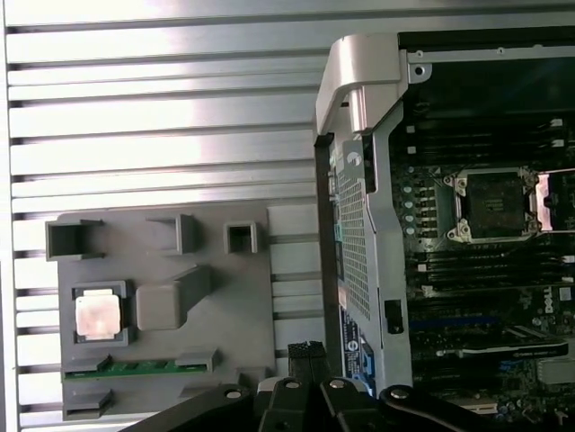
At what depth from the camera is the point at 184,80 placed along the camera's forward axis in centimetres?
37.9

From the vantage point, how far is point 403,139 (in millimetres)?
351

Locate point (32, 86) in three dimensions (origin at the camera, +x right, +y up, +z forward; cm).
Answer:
(-27.1, 14.2, 37.7)

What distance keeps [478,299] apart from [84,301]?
1.290 ft

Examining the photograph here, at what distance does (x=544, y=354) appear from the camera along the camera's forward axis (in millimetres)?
289

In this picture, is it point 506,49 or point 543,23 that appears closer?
point 506,49

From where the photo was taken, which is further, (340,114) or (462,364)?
(462,364)

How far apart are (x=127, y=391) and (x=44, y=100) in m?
0.318

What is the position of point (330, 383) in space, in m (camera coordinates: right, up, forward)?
(0.014, -0.052, 0.114)

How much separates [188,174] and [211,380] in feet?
0.702

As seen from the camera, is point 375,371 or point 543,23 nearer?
point 375,371

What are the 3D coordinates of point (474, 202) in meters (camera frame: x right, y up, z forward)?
(0.191, 0.017, 0.358)

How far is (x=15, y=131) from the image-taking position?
375 millimetres

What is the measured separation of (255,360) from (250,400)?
0.279m

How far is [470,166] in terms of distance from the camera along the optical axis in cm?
36.0

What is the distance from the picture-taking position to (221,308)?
36.7 centimetres

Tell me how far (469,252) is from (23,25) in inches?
20.71

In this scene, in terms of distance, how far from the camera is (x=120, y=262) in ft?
1.202

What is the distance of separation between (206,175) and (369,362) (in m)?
0.245

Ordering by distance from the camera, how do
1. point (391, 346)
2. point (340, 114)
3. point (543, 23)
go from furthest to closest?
point (543, 23) → point (340, 114) → point (391, 346)

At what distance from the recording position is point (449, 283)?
0.356m

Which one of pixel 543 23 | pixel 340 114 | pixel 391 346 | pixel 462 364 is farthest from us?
pixel 543 23

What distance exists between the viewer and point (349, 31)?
0.385 metres
